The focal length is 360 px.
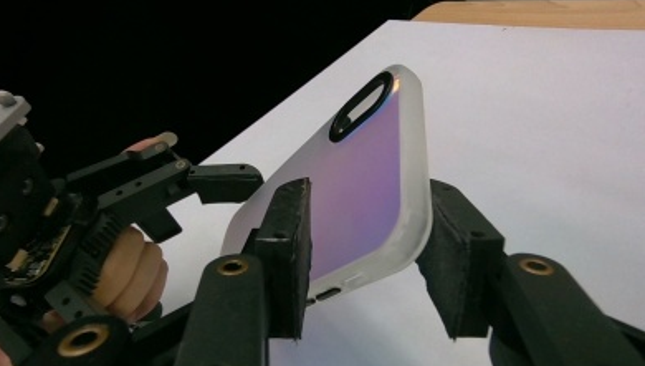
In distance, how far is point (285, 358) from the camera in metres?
0.232

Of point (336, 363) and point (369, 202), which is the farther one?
point (336, 363)

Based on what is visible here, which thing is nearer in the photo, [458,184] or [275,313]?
[275,313]

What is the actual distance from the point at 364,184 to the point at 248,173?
0.306 ft

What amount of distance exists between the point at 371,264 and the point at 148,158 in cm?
15.9

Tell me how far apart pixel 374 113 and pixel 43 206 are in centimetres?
16.3

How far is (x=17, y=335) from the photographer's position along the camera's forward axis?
0.147 meters

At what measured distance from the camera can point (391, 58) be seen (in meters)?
0.459

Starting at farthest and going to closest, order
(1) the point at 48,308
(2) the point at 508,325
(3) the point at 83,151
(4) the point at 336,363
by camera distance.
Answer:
(3) the point at 83,151 > (4) the point at 336,363 > (1) the point at 48,308 > (2) the point at 508,325

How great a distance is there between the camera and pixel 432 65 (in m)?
0.405

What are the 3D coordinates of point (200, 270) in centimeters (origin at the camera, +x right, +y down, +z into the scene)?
(-10.9, 7.9, 32.7)

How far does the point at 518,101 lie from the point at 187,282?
332 millimetres

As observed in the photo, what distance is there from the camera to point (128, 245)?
0.202 m

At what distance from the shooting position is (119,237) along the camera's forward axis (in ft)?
0.658

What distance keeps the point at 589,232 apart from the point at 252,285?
0.221 metres

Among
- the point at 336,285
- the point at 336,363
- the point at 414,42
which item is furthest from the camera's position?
the point at 414,42

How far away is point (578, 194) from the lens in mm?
224

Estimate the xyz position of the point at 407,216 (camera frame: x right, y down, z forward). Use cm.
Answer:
(2.2, 0.8, 9.0)

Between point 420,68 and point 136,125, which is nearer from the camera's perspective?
point 420,68

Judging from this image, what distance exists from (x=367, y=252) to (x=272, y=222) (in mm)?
34

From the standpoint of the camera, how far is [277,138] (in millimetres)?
438

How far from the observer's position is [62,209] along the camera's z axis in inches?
7.03

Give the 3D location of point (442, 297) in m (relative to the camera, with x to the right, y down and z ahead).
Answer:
(0.028, 0.027, 0.083)
